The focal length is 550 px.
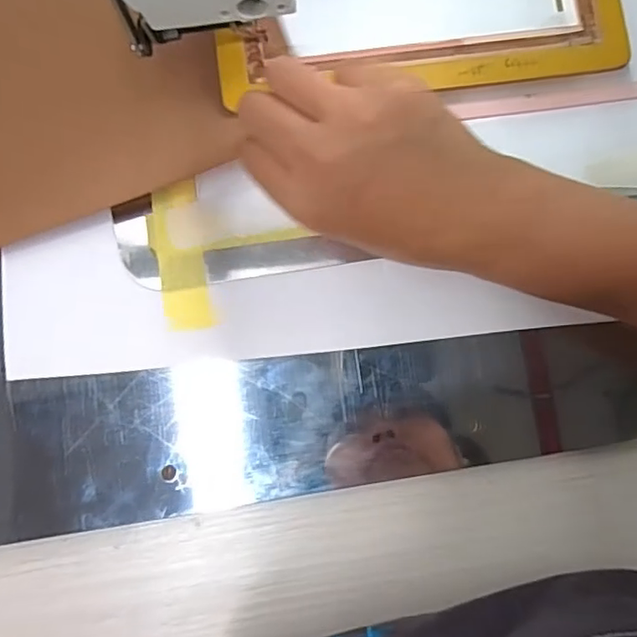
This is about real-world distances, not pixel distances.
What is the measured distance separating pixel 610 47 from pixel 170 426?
1.056 feet

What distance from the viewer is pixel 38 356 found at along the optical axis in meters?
0.318

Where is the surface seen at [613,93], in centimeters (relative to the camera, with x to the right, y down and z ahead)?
(17.6, -13.5, 30.2)

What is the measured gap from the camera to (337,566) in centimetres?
30.8

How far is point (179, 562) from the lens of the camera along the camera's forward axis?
0.315 metres

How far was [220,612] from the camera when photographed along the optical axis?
0.313 meters

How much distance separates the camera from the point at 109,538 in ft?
1.039

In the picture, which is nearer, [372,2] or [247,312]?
[247,312]

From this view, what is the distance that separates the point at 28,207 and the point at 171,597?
0.280 meters

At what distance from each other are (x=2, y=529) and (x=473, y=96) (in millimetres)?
342

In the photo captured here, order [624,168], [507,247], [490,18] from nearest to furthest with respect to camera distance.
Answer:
[507,247], [624,168], [490,18]

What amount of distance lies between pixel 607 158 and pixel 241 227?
21.3 cm

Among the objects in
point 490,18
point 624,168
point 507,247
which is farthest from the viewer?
point 490,18

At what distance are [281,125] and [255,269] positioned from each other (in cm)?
10.5

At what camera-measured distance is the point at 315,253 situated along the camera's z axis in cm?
31.1

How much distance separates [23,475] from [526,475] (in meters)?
0.270

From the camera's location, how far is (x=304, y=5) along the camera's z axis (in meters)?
0.344

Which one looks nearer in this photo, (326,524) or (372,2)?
(326,524)

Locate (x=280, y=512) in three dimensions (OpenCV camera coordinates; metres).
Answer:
(-0.018, 0.103, 0.310)

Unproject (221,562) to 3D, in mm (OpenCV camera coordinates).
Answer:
(-50, 129, 313)

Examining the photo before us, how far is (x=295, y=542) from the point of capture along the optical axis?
310mm

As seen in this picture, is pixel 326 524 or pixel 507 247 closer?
pixel 507 247

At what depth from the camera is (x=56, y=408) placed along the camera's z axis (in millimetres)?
315
